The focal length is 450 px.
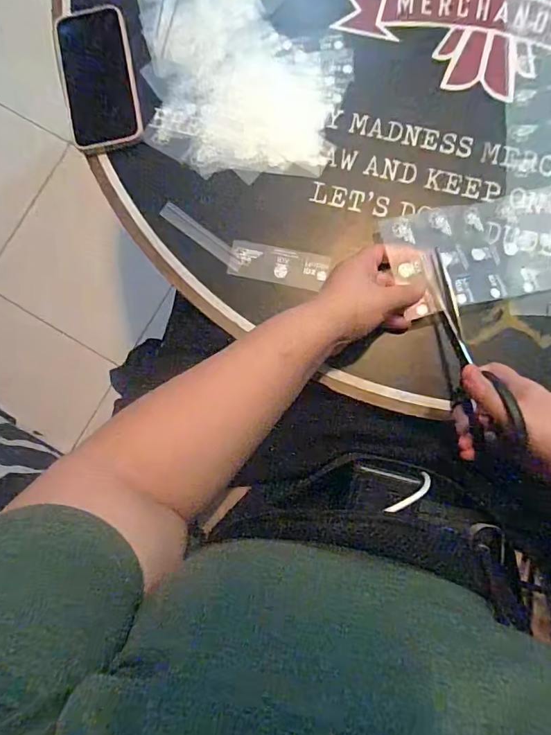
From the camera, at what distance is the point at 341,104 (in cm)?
48.3

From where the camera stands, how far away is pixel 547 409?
1.184 ft

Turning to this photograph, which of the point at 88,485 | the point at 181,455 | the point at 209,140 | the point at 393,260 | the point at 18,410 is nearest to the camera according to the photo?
the point at 88,485

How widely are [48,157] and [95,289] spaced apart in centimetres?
31.3

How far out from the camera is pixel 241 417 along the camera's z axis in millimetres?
350

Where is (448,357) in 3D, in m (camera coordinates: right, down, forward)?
(0.172, -0.008, 0.443)

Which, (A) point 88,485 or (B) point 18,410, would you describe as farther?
(B) point 18,410

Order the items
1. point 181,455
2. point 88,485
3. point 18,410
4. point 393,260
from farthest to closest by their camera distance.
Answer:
point 18,410, point 393,260, point 181,455, point 88,485

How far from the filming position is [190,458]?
33.0cm

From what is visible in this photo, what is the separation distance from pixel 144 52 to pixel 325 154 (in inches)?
8.89

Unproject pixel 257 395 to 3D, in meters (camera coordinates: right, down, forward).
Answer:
(-0.014, 0.023, 0.354)

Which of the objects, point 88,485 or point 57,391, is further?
point 57,391

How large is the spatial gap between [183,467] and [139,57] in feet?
1.464

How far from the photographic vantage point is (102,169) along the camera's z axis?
488 mm

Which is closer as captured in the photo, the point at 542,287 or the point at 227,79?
the point at 542,287

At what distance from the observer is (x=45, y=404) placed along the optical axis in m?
1.162

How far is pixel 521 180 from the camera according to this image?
0.460 meters

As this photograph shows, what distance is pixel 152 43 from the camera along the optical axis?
1.646ft

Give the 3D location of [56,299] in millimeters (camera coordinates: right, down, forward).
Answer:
(-558, -169, 1160)

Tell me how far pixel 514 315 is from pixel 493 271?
0.160 feet

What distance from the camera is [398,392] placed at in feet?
1.428

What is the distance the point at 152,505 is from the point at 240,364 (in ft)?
0.406

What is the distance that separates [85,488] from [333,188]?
371mm
